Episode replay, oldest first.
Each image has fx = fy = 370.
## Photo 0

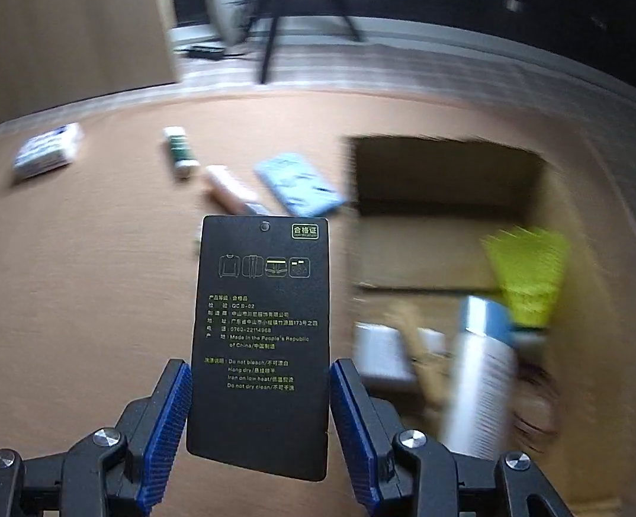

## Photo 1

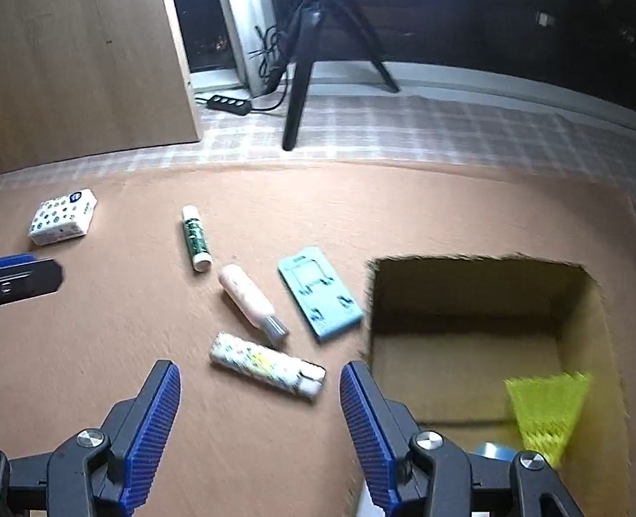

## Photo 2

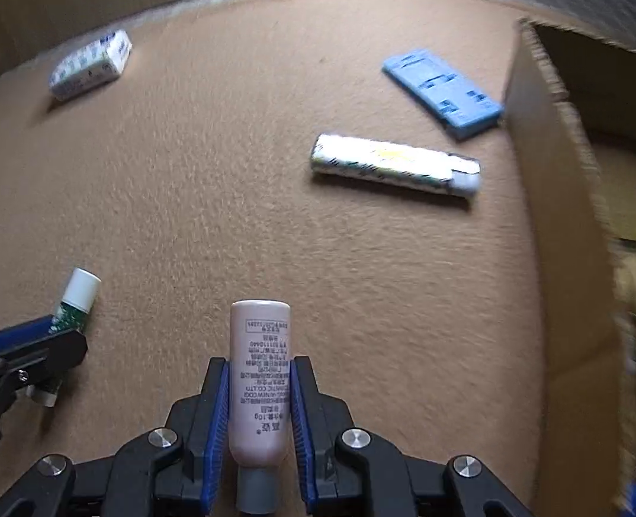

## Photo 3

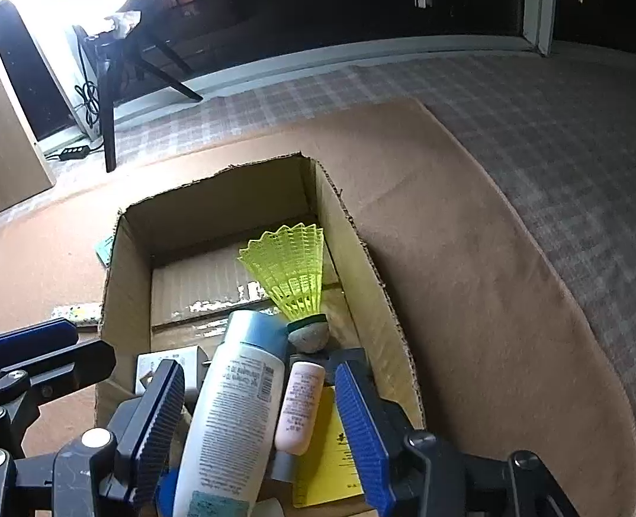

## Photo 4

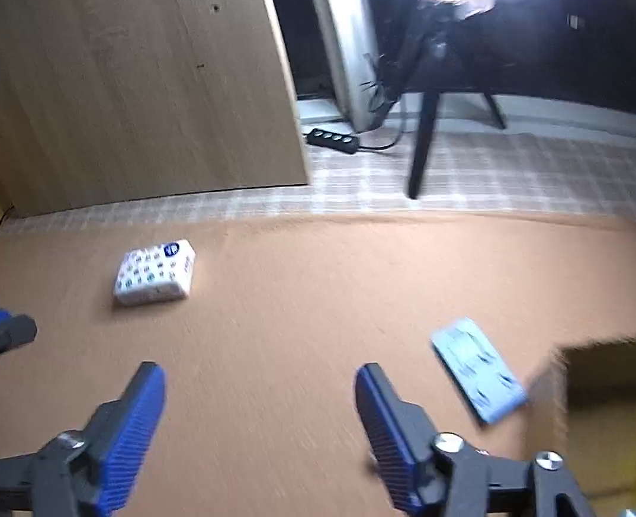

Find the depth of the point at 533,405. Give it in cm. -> 19.2 cm
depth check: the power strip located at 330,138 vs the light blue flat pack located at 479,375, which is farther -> the power strip
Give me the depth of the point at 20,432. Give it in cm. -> 24.7 cm
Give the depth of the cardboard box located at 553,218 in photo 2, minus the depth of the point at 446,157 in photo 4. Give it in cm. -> -26.1 cm
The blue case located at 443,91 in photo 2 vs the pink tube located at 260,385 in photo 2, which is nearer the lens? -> the pink tube
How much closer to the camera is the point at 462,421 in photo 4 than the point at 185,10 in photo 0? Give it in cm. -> 23.2 cm
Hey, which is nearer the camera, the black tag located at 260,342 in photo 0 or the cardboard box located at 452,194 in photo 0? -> the black tag
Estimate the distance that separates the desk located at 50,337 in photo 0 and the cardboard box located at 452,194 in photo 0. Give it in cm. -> 33.4 cm
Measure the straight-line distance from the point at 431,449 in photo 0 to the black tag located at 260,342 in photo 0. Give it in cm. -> 7.2 cm
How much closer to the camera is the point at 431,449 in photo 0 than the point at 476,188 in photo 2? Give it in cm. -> 8.0 cm
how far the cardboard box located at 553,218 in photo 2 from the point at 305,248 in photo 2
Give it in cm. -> 11.0 cm
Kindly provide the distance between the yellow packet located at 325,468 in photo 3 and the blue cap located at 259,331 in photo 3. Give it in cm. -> 9.4 cm
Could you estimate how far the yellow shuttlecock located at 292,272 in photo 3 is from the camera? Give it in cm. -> 23.8 cm
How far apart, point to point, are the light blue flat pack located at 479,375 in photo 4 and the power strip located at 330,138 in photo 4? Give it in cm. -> 31.7 cm
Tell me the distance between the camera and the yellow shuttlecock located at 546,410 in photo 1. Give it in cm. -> 17.8 cm
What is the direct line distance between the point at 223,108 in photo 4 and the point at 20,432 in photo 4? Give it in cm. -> 40.2 cm
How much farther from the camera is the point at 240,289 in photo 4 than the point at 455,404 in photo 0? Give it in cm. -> 15.1 cm
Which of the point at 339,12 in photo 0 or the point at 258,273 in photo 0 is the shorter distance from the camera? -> the point at 258,273 in photo 0
